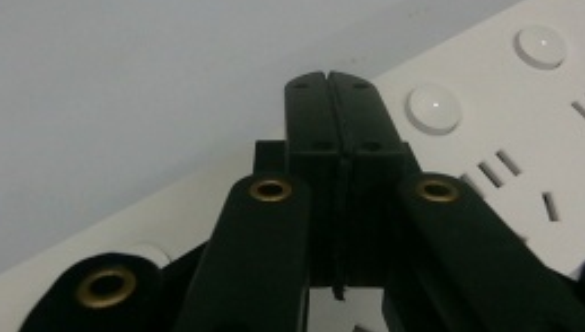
Of pixel (468, 217) and pixel (414, 80), the shallower in depth is pixel (468, 217).
From the viewpoint of this photo, pixel (351, 107) is 89mm away.
distance from pixel (272, 1) to pixel (475, 1) is roughly 83mm
The z-distance from the camera to pixel (145, 125) is 161mm.
The distance between the camera and pixel (272, 238) comes out to 65mm.
